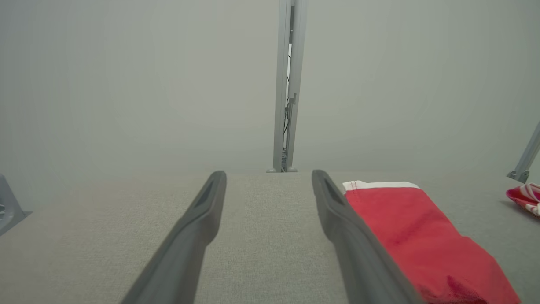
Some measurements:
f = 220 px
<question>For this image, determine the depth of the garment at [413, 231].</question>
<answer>Maybe 242 mm.</answer>
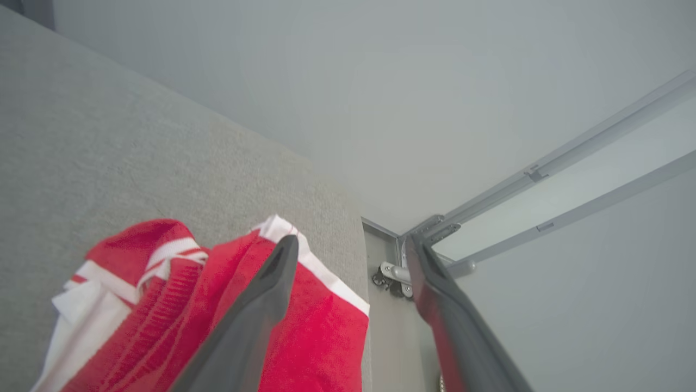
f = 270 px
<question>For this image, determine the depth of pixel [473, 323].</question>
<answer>Maybe 68 mm.</answer>
